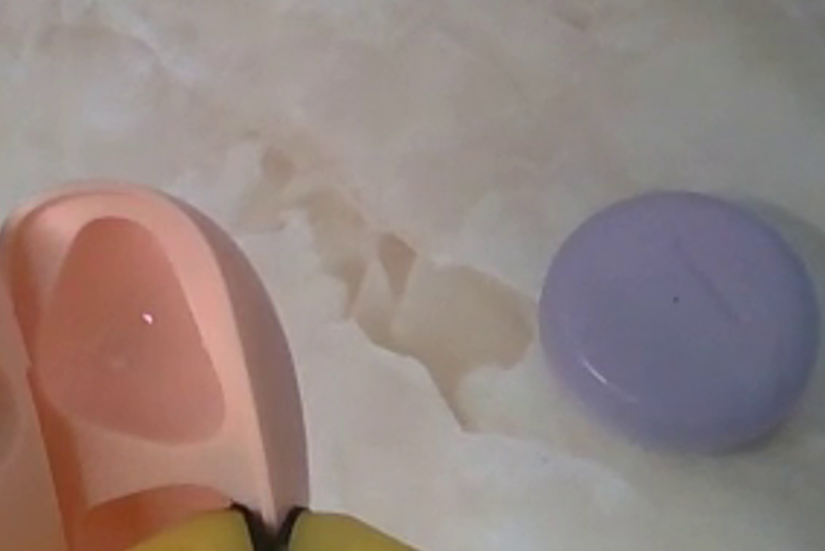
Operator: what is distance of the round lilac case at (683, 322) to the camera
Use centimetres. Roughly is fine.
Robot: From where the picture was taken, the round lilac case at (683, 322) is about 20 cm away.
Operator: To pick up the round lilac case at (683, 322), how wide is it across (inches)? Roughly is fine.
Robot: A gripper closing on the round lilac case at (683, 322) needs an opening of about 2 in.
